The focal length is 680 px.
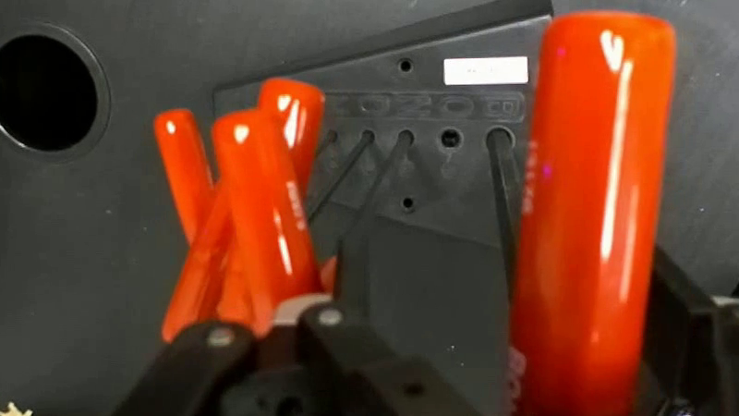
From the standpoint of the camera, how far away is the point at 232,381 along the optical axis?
0.353 ft

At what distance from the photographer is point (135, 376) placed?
47.1cm

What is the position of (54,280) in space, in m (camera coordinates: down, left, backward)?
(0.049, 0.213, -0.457)

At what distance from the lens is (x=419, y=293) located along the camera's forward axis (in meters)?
0.424

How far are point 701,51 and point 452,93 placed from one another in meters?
0.141

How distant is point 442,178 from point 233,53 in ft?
0.471

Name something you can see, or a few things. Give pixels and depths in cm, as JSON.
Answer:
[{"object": "big key", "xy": [594, 235], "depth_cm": 12.0}, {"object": "black stand", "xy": [454, 189], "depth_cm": 36.7}, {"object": "white label", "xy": [485, 70], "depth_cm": 34.5}]

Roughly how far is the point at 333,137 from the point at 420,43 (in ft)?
0.229

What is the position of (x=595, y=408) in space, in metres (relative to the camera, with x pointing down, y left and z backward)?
(0.037, -0.042, -0.127)

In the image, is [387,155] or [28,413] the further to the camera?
[28,413]

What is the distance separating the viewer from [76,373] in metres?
0.477

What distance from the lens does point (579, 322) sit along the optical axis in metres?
0.124

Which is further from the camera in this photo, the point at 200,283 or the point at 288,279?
the point at 200,283

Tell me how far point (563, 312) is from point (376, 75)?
255 mm

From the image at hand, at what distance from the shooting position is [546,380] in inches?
5.09

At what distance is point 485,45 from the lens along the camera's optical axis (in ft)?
1.119

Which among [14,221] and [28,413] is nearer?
[14,221]

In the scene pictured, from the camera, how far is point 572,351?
125 millimetres
